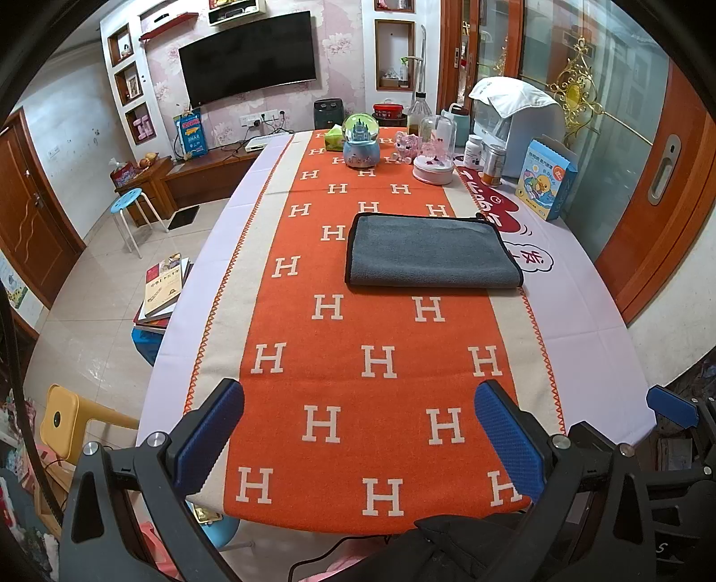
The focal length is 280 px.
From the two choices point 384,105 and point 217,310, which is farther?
point 384,105

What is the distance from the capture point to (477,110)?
0.690m

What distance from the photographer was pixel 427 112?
25.54 inches

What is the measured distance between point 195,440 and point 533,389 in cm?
39.5

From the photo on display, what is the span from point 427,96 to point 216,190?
1858 mm

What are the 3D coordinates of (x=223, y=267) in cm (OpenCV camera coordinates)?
(-25.2, -6.8, 47.9)

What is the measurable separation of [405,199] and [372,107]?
178.4 cm

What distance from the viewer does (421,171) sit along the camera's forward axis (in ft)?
2.038

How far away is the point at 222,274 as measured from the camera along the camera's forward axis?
46.7 cm

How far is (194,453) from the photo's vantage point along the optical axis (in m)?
0.066

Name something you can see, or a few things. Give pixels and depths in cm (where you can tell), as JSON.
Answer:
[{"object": "grey towel", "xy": [432, 251], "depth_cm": 46.6}, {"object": "snow globe", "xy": [360, 141], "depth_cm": 63.7}, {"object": "pink glass dome", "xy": [434, 157]}, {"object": "blue carton", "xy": [544, 179], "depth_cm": 50.2}, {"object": "white appliance", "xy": [515, 121], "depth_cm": 51.7}]

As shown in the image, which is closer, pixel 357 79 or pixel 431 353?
pixel 431 353

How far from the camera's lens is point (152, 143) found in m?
1.726

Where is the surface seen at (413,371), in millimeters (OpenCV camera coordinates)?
(74, 89, 346)

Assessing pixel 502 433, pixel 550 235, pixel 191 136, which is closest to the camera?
pixel 502 433

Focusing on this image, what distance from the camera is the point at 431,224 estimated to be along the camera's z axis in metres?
0.512

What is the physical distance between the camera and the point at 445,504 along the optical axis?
0.240 m

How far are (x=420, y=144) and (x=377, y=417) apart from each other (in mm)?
607
